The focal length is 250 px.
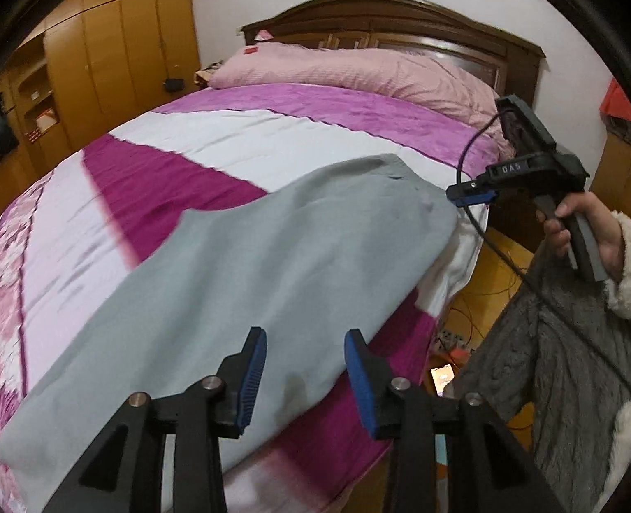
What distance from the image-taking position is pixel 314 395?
13.8 cm

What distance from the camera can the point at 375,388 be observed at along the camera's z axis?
7.2 centimetres

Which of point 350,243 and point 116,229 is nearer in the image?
point 350,243

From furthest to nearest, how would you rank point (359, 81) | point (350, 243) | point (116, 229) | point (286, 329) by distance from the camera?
point (359, 81) > point (116, 229) > point (350, 243) > point (286, 329)

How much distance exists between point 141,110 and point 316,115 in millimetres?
2473

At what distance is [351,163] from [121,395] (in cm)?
36.1

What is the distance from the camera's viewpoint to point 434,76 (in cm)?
65.1

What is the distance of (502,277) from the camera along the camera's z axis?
0.743 metres

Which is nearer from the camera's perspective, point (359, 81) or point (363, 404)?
point (363, 404)

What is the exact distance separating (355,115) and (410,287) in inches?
20.82

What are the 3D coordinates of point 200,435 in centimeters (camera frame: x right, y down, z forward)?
(-3.0, 4.7, 4.9)

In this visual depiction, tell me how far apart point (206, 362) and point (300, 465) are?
0.094m

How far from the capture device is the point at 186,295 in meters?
0.190

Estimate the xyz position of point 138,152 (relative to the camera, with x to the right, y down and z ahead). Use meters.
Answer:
(-0.448, -0.275, 0.487)

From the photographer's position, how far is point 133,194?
0.331 meters

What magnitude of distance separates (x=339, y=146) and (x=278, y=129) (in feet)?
0.522

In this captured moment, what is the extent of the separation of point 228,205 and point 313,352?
20.7 cm

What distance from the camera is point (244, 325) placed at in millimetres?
173

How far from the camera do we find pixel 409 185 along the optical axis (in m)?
0.295

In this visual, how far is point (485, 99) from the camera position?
25.53 inches

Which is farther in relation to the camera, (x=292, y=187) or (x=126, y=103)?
(x=126, y=103)

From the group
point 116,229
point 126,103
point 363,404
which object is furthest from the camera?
point 126,103

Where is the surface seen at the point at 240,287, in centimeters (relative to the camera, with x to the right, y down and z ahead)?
(-6.1, 2.5, 19.7)
